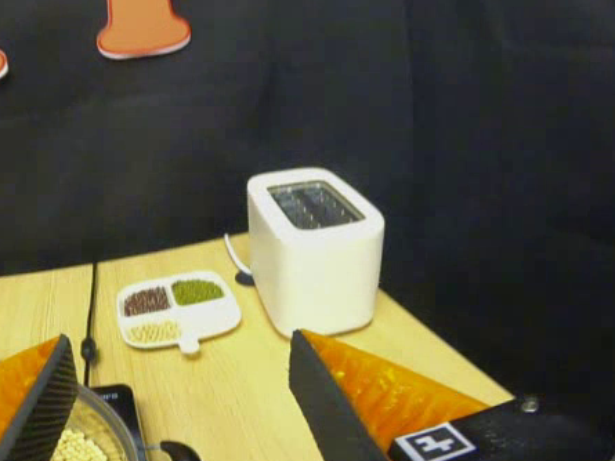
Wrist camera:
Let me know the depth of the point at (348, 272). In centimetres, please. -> 44.7 cm.
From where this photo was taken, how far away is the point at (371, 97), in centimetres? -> 82.7 cm.
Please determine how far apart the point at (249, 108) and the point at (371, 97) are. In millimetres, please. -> 256 mm.
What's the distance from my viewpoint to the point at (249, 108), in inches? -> 28.6 in.
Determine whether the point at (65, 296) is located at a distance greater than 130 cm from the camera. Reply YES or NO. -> NO.
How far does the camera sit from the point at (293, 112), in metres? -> 0.762 m.
